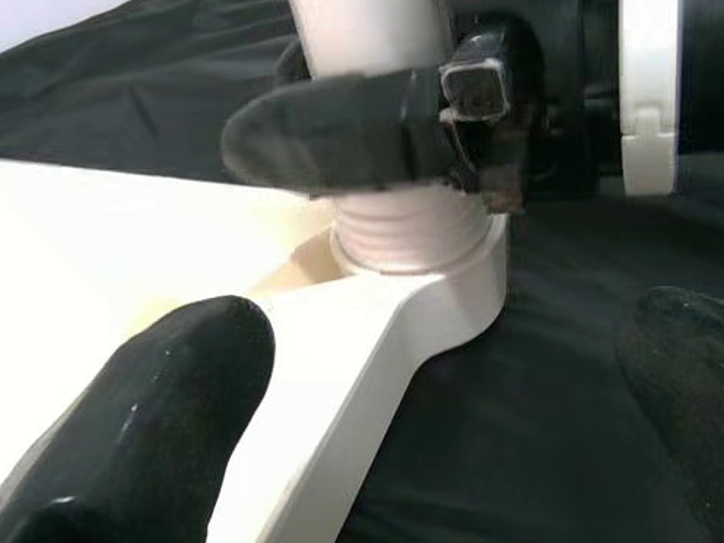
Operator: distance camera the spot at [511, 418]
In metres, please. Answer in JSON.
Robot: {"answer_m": 0.172}
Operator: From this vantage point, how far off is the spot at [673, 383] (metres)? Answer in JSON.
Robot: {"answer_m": 0.080}
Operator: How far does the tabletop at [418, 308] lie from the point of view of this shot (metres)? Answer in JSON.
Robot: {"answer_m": 0.175}
